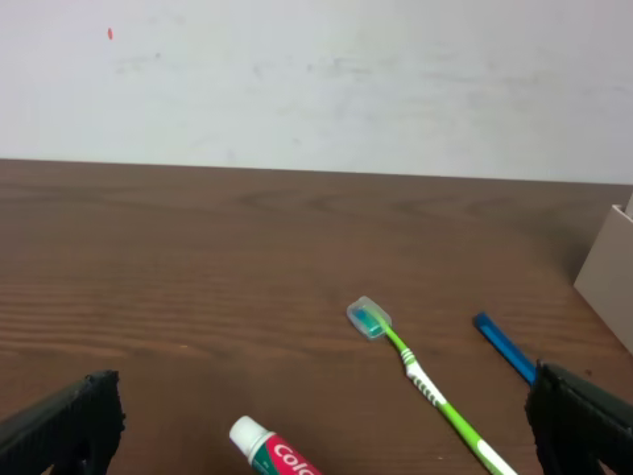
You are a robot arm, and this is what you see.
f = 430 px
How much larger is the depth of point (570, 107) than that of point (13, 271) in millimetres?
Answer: 203
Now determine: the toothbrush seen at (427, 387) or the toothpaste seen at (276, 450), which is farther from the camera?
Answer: toothbrush
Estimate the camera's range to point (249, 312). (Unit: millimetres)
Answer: 357
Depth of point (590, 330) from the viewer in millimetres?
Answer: 370
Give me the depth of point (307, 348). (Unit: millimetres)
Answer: 327
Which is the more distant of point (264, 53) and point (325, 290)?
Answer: point (264, 53)
